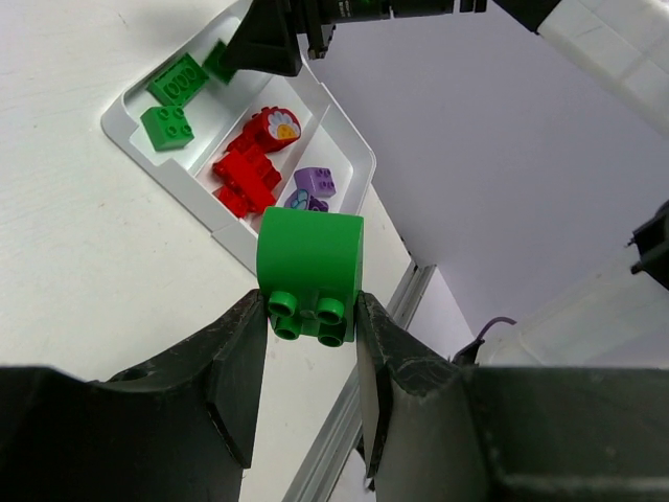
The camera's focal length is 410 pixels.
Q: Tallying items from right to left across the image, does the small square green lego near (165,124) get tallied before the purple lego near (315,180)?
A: no
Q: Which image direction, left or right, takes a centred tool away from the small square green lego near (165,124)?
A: right
